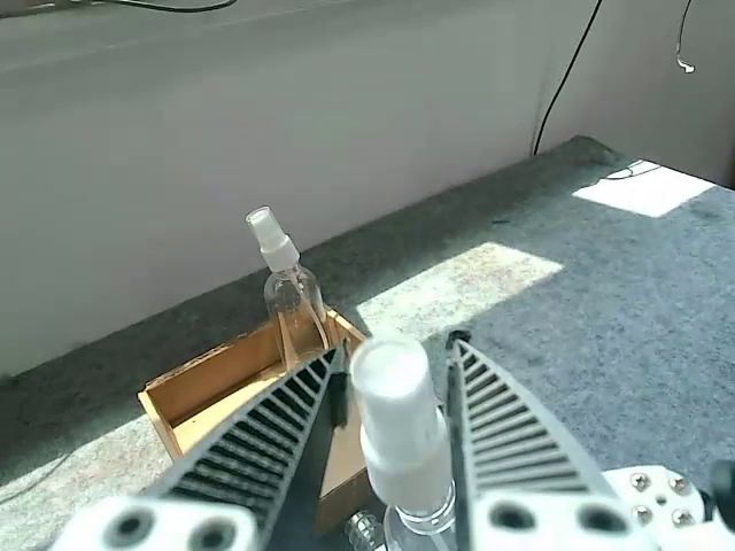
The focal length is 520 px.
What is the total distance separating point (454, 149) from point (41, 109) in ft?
1.395

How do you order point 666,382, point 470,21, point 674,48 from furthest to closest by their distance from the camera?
point 674,48 > point 470,21 > point 666,382

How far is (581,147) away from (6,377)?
719 mm

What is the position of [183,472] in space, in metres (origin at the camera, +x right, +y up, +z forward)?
(-0.031, -0.033, 0.088)

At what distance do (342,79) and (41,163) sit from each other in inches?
10.64

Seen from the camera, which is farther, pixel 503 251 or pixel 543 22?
pixel 543 22

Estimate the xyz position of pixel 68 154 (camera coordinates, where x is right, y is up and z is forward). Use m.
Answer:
(-0.231, 0.093, 0.402)

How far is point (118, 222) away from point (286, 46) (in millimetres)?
211

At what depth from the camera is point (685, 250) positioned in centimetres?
51.0

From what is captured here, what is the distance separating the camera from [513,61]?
2.032ft

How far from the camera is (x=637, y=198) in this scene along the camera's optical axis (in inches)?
23.58

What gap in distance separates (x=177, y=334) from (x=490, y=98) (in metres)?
0.444

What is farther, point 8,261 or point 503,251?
point 503,251

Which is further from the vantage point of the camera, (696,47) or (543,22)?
(696,47)

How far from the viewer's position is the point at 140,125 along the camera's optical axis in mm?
422

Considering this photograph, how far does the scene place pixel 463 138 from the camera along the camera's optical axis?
24.76 inches

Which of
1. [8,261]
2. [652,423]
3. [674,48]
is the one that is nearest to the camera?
[652,423]

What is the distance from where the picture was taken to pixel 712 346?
0.407m

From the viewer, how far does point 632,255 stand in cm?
51.0

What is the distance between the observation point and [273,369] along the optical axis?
42.7cm

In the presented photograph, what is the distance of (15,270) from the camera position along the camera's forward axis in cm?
41.8

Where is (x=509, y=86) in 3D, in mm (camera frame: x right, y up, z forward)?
(172, 229, 633)

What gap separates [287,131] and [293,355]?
22.0 cm
